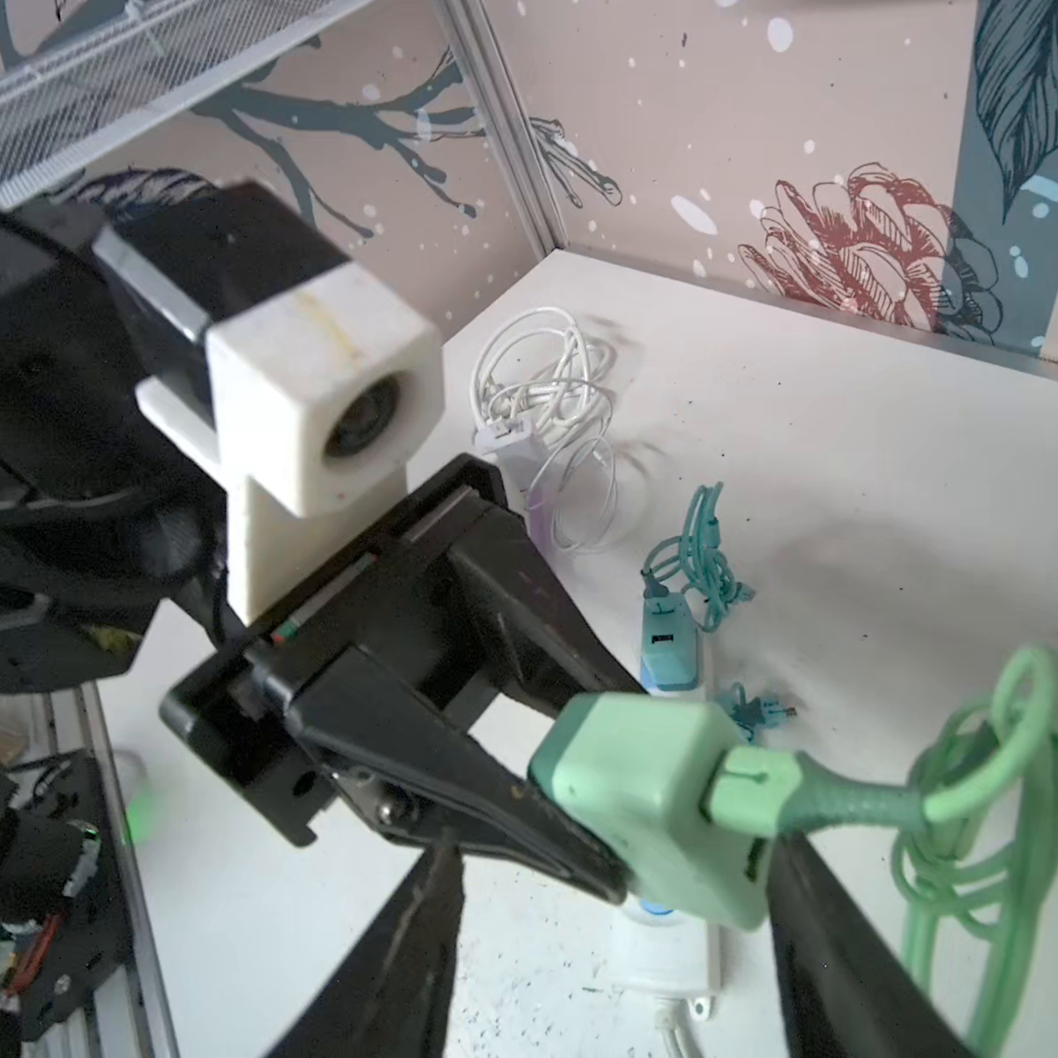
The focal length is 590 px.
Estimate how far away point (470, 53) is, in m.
0.701
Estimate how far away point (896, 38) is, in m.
0.425
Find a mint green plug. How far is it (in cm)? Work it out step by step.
Position in the image: (630, 755)
Opposite edges: (617, 854), (743, 741)
Size in pixels = sqrt((743 - 617)^2 + (854 - 741)^2) = 169 px
Actual size ≈ 3.5 cm
Depth = focal length * actual size / size in pixels = 590 * 3.5 / 169 = 12.2 cm
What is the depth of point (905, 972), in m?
0.067
